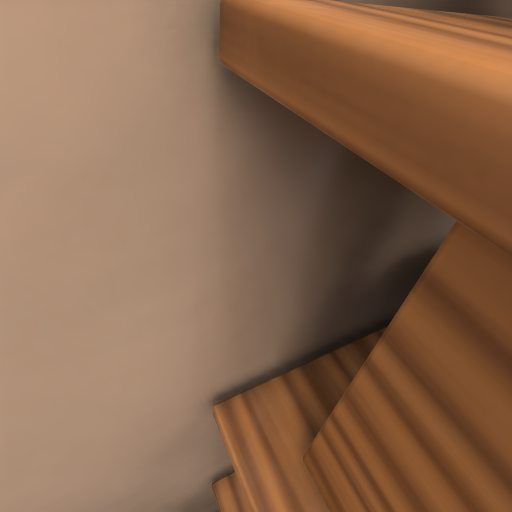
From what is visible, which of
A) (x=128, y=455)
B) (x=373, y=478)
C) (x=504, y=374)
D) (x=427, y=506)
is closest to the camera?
(x=504, y=374)

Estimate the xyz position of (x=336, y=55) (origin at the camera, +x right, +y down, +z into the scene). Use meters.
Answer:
(0.023, -0.057, 0.090)

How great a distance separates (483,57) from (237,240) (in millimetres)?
215

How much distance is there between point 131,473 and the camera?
1.649 ft

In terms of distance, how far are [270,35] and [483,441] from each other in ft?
0.720

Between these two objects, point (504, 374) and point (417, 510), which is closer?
point (504, 374)

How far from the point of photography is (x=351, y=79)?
0.285 feet

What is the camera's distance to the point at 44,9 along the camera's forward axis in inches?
5.08

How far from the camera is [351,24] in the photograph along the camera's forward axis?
8.8 centimetres

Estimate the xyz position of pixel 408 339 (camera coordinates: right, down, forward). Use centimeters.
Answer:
(9.5, 5.2, 19.7)

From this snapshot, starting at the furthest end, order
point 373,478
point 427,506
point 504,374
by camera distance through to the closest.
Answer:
1. point 373,478
2. point 427,506
3. point 504,374

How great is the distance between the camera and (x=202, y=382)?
0.411m

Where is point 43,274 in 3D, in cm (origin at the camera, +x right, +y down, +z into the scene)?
(-13.9, 1.2, 20.6)

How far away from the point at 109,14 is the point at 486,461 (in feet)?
0.946

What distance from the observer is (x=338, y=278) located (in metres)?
0.397

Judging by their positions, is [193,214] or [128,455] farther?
[128,455]

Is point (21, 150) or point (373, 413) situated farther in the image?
point (373, 413)

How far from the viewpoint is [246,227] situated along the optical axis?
264 millimetres

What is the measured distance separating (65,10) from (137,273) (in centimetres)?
16.0

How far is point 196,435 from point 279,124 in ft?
1.679

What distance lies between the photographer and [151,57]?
0.156 m

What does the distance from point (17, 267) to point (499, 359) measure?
0.885 feet

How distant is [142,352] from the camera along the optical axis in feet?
1.016
